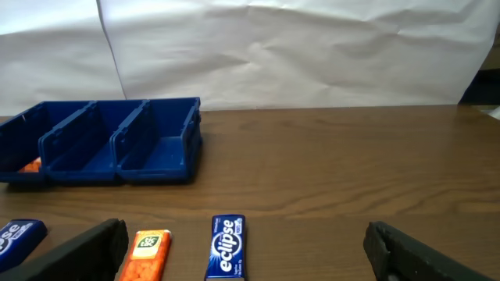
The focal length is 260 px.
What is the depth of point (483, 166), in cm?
40.2
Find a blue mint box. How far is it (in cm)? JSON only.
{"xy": [23, 232], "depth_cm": 27.9}
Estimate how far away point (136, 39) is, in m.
0.522
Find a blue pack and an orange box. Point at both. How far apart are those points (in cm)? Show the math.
Blue pack: at (226, 262), depth ≈ 24.6 cm
Orange box: at (146, 258), depth ≈ 25.8 cm
Offset in the image plane ≈ 8.3 cm
Depth offset = 25.8 − 24.6 = 1.2 cm
Distance = √(offset in the image plane² + depth offset²) = √(8.3² + 1.2²) = 8.4 cm
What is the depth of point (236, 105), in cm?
60.3
